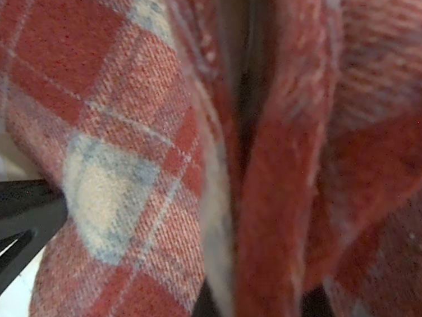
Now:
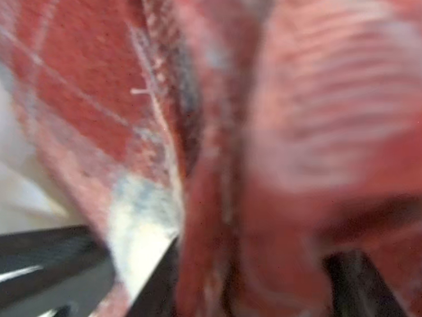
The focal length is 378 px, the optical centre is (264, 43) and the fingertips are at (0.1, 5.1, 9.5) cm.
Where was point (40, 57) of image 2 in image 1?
[14, 52]
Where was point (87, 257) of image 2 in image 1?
[47, 197]
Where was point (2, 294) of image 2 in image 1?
out of view
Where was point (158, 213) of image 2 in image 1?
[101, 160]
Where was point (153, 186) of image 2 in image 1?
[98, 141]
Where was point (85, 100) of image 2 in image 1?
[48, 82]
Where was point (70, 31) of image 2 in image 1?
[39, 33]
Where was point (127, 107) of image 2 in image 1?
[80, 87]
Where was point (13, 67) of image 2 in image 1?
out of view
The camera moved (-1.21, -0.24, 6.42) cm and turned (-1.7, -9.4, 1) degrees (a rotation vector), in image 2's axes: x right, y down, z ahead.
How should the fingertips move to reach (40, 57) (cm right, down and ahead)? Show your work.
In image 1: (14, 52)
Lens distortion: small
With the camera's turn undone = (14, 52) rotated by (1.7, 9.4, -1) degrees = (95, 44)
Disparity in x = 95 - 40 = 55 px
Pixels from centre = 95 - 264 = -169 px
Depth = (focal length * move right - pixels from centre * move ahead) / disparity = (378 * (-1.21) - (-169) * 6.42) / 55 = (-457.38 - (-1084.98)) / 55 = 627.6 / 55 = 11.4 cm
Right of the camera = (x - centre x) * depth / focal length = (40 - 264) * 11.4 / 378 = -6.8 cm
Down from the camera = (y - centre y) * depth / focal length = (57 - 43) * 11.4 / 378 = 0.4 cm
Offset = (right, down, depth) - fingertips = (-6.8, 0.4, 11.4) - (0.1, 5.1, 9.5) = (-6.9, -4.7, 1.9) cm
Would the fingertips close on that exact spot? no
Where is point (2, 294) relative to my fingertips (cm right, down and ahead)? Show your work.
In image 1: out of view, so can't triangulate
Depth ~ 10.5 cm
Right of the camera ~ -7.3 cm
Down from the camera ~ 6.5 cm
Offset = (right, down, depth) - fingertips = (-7.3, 6.5, 10.5) - (0.1, 5.1, 9.5) = (-7.4, 1.4, 1.0) cm
Would the fingertips close on that exact spot? no
